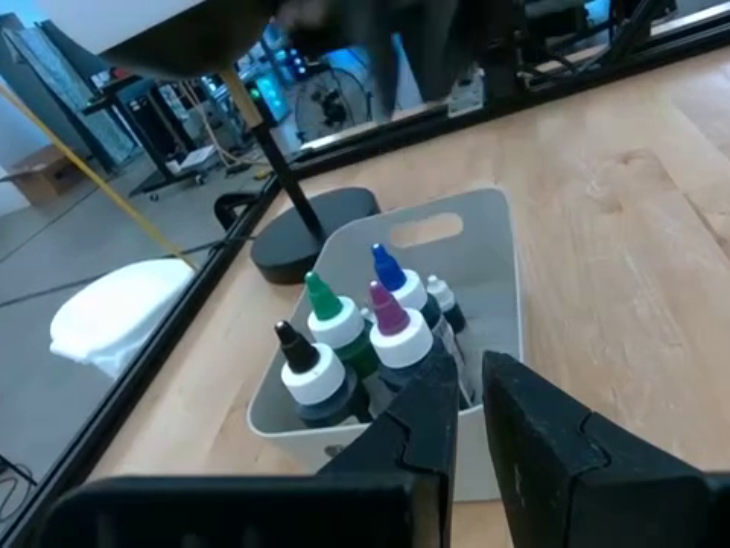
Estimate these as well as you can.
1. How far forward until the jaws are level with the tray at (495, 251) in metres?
Approximately 0.264 meters
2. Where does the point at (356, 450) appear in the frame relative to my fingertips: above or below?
Below
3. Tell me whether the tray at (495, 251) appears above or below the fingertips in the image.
Above
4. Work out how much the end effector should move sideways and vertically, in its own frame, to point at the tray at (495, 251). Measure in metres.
Right by 0.047 meters, then down by 0.053 meters
